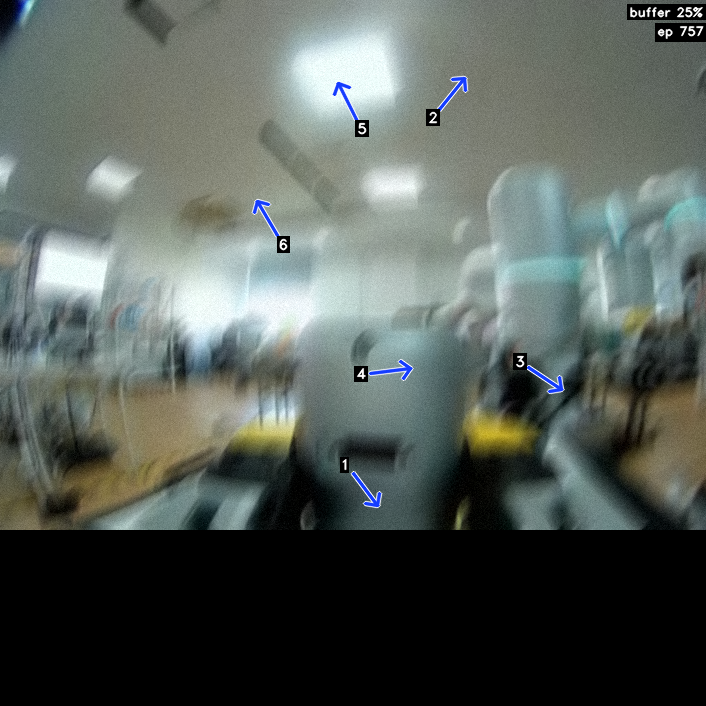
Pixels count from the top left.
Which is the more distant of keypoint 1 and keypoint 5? Keypoint 5, by depth.
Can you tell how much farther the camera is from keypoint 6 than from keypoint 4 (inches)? Just about 147.3 inches.
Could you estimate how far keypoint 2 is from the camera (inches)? I'd estimate 67.2 inches.
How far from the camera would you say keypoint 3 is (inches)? I'd estimate 8.4 inches.
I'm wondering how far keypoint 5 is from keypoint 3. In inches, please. approx 82.5 inches
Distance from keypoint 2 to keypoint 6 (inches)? The distance is about 116.8 inches.
